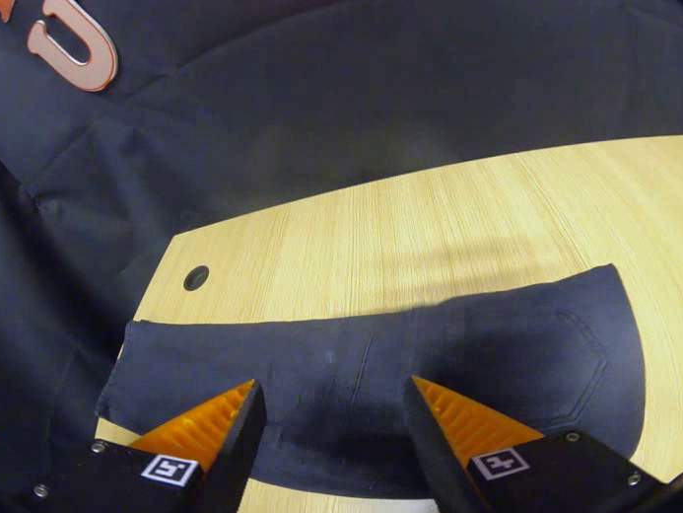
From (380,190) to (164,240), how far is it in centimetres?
54.2

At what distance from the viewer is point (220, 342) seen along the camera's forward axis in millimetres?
359

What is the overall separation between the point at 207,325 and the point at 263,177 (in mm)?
283

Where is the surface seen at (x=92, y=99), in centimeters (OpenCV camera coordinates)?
(-42.4, -30.8, 34.9)

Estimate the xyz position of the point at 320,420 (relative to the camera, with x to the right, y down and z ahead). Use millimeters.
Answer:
(-17, 170, 253)

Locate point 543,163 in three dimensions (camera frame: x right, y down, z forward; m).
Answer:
(0.327, -0.167, 0.412)

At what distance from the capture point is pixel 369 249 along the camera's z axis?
427 mm

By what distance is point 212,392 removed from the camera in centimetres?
31.0

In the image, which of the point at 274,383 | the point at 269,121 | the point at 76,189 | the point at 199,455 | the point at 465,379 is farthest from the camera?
the point at 76,189

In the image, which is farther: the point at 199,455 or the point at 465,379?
the point at 465,379

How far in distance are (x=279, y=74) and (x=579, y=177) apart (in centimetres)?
46.3

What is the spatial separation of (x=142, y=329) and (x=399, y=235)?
45.0cm

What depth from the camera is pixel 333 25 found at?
10.61 inches

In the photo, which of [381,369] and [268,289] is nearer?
[381,369]

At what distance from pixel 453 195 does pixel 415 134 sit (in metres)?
0.114

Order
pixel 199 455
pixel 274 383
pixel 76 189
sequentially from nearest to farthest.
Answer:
pixel 199 455 < pixel 274 383 < pixel 76 189

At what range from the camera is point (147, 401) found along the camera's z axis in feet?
1.082

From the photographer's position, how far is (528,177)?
1.338 feet

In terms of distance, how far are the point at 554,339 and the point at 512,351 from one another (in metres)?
0.041

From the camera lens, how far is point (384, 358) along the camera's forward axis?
0.279 m

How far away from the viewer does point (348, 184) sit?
0.503 m

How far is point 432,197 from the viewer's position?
44.3 centimetres

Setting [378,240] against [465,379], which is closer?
[465,379]
